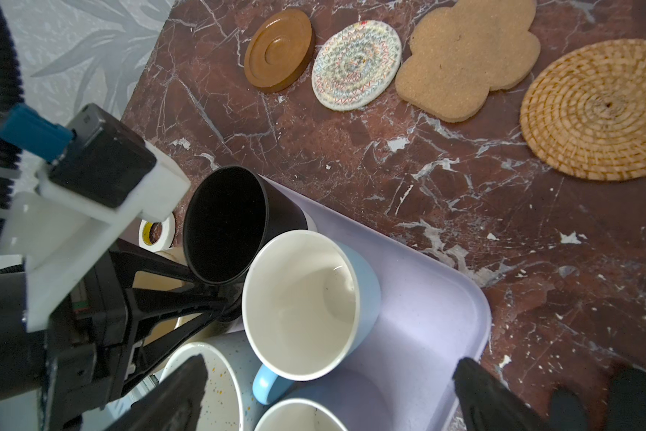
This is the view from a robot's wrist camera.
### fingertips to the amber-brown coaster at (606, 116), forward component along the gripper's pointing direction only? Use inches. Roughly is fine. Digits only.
6

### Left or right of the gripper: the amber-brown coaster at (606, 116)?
right

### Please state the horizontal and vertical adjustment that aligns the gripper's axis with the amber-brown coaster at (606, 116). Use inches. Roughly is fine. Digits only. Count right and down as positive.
8, -3

